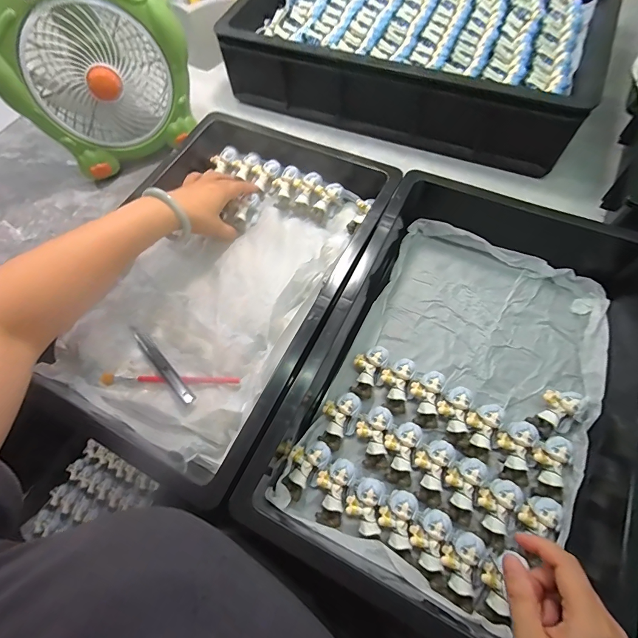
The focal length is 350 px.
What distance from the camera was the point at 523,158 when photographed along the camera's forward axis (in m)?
0.54

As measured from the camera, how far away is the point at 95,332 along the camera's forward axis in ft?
1.44

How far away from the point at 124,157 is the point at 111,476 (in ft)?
2.58

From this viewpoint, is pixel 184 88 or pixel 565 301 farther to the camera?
pixel 184 88

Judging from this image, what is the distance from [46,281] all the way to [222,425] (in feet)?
0.71

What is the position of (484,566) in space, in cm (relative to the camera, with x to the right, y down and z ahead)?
(15.5, 23.1, 33.0)

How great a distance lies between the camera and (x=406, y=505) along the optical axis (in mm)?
347

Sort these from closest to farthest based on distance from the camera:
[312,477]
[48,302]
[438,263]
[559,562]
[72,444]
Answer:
[559,562] → [48,302] → [312,477] → [438,263] → [72,444]

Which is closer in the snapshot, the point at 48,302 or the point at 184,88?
the point at 48,302

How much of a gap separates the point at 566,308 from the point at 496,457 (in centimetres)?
21.7

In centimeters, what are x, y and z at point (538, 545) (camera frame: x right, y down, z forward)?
(16.1, 16.7, 26.1)

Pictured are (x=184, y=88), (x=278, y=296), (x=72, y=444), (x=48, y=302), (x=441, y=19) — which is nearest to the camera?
(x=48, y=302)

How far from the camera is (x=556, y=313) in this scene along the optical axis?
1.478ft

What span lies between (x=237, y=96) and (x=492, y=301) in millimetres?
611

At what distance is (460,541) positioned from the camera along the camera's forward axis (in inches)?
13.23

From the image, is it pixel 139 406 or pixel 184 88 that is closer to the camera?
pixel 139 406

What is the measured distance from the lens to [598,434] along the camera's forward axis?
363 millimetres

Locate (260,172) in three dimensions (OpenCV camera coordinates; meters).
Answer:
(-0.086, -0.216, 0.523)

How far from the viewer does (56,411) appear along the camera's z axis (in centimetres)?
89.7

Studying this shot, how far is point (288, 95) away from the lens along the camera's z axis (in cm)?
62.2

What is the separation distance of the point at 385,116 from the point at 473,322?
1.229ft

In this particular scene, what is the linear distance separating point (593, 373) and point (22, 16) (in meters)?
0.78

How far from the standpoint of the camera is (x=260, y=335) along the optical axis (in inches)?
16.45
